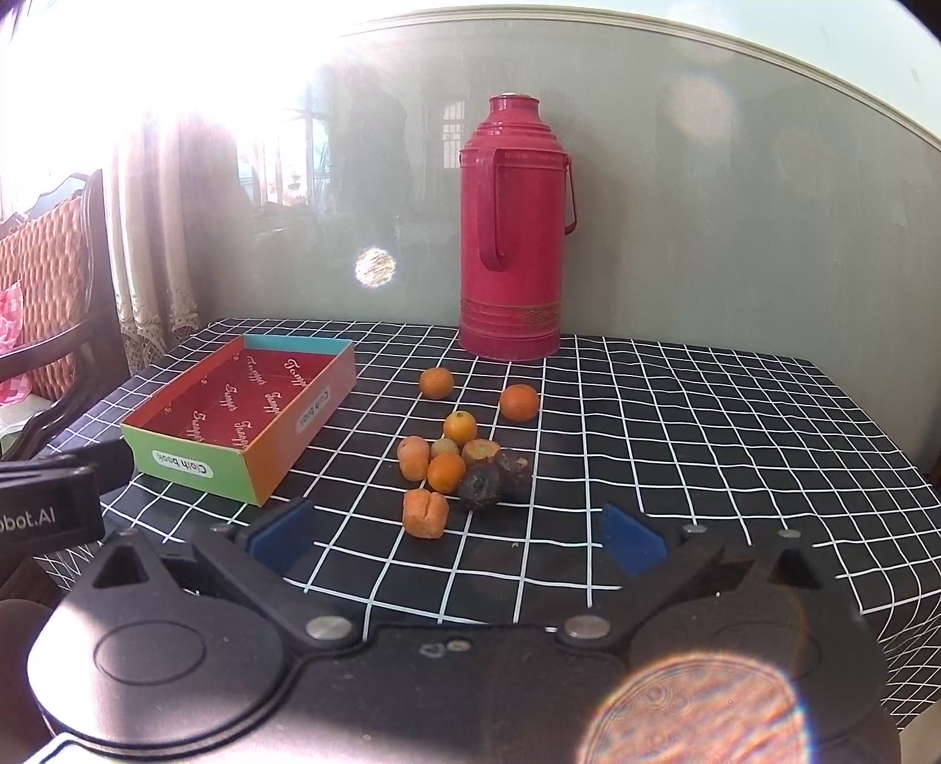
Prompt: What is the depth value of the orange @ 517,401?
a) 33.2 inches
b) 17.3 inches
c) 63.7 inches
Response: b

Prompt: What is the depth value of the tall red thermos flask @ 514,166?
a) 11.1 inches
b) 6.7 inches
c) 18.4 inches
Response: c

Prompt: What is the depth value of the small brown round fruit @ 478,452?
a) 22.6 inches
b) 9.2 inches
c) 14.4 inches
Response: c

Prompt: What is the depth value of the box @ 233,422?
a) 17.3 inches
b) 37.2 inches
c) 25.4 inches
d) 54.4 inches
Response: a

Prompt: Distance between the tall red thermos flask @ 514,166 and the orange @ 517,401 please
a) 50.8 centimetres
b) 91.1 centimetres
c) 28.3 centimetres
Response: c

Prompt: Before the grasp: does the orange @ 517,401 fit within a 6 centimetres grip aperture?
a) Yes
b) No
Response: a

